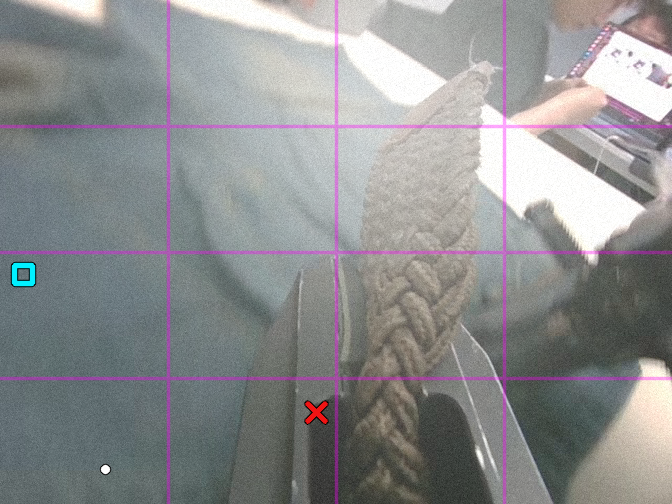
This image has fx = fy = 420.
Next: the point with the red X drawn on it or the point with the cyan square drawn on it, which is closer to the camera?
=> The point with the red X drawn on it
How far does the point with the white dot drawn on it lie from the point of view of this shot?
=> 124 millimeters
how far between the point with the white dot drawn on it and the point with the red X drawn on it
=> 105 millimeters
